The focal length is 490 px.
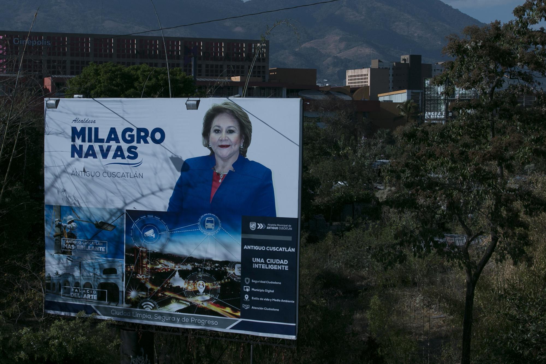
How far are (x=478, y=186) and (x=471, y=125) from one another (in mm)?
1174

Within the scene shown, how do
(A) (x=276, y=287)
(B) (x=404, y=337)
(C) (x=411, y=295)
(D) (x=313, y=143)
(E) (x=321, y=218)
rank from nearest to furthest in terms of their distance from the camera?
(A) (x=276, y=287), (B) (x=404, y=337), (C) (x=411, y=295), (E) (x=321, y=218), (D) (x=313, y=143)

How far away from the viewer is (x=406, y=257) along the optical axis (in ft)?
29.4

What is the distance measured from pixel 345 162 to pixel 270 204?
21.5 m

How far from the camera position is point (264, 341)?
6.83 meters

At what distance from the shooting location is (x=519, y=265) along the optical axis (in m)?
11.5

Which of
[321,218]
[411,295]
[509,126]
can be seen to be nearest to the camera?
[509,126]

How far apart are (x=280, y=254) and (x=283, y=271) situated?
0.24 metres

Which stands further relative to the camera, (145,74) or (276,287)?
(145,74)

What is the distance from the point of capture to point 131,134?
715 centimetres

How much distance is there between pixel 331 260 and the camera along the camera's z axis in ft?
59.8

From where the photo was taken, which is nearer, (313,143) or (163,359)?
(163,359)

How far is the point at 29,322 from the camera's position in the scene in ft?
29.3

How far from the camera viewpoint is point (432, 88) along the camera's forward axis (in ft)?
168

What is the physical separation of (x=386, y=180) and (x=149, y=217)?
4.43 metres

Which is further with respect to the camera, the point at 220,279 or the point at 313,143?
the point at 313,143

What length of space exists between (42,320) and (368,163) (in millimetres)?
23540

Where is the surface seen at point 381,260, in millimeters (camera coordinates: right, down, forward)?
(1978, 1429, 8938)

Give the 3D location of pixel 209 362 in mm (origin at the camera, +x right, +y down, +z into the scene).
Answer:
(-1143, 3268, 8891)

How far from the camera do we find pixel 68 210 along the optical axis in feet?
24.4

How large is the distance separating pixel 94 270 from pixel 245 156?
2.86 metres

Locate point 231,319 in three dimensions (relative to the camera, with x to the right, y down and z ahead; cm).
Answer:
(-57, 189, 678)

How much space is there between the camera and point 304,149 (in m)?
33.8
